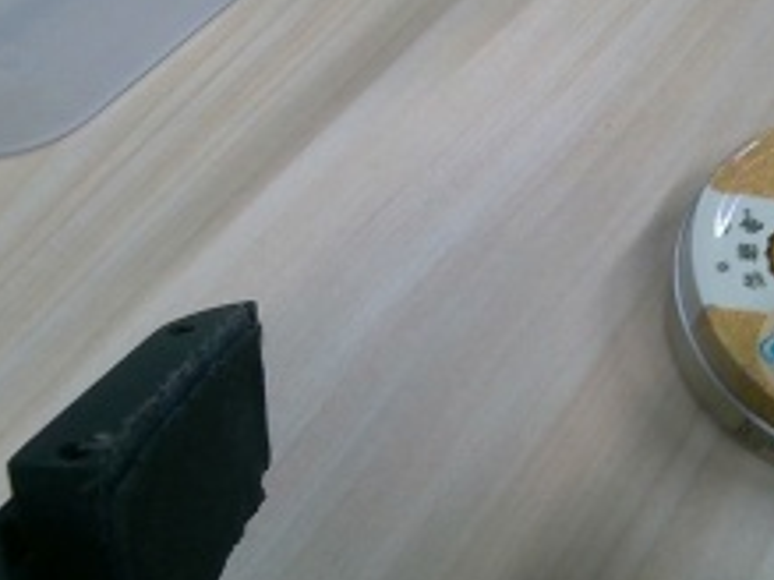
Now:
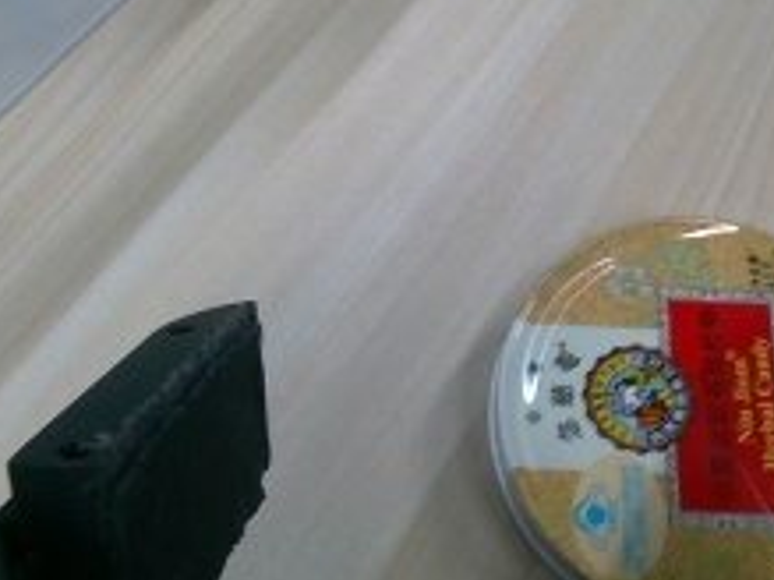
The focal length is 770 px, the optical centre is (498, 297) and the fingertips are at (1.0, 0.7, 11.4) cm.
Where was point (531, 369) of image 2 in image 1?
[719, 228]
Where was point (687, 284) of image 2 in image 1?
out of view
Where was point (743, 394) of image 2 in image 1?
out of view
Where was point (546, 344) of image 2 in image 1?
[732, 210]
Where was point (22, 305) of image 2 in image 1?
[244, 163]
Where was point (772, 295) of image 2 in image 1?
out of view
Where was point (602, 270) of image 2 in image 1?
out of view
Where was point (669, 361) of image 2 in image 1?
out of view
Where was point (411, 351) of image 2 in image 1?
[589, 228]
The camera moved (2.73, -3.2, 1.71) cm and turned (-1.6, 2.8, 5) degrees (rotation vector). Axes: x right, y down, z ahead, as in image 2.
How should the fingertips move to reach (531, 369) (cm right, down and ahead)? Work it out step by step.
In image 1: (719, 228)
Lens distortion: small
Without the rotation = (719, 228) rotated by (1.6, -2.8, -5) degrees = (672, 190)
Shift in y = 190 − 369 = -179 px
Pixels from centre = 190 − 297 = -107 px
Depth = (focal length × move down − pixels from centre × move ahead) / shift = (770 × (-3.2) − (-107) × 1.71) / (-179) = (-2464 − (-182.97)) / (-179) = -2281.03 / (-179) = 12.7 cm
Right of the camera = (x − centre x) × depth / focal length = (531 − 498) × 12.7 / 770 = 0.5 cm
Down from the camera = (y − centre y) × depth / focal length = (369 − 297) × 12.7 / 770 = 1.2 cm
Offset = (right, down, depth) − fingertips = (0.5, 1.2, 12.7) − (1.0, 0.7, 11.4) = (-0.5, 0.5, 1.3) cm
Would closing now pinch that exact spot? maybe
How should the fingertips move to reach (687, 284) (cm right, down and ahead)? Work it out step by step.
In image 1: out of view, so can't triangulate
Depth ≈ 13.5 cm
Right of the camera = (x − centre x) × depth / focal length = (687 − 498) × 13.5 / 770 = 3.3 cm
Down from the camera = (y − centre y) × depth / focal length = (284 − 297) × 13.5 / 770 = -0.2 cm
Offset = (right, down, depth) − fingertips = (3.3, -0.2, 13.5) − (1.0, 0.7, 11.4) = (2.3, -0.9, 2.1) cm
Would closing now pinch that exact spot? no
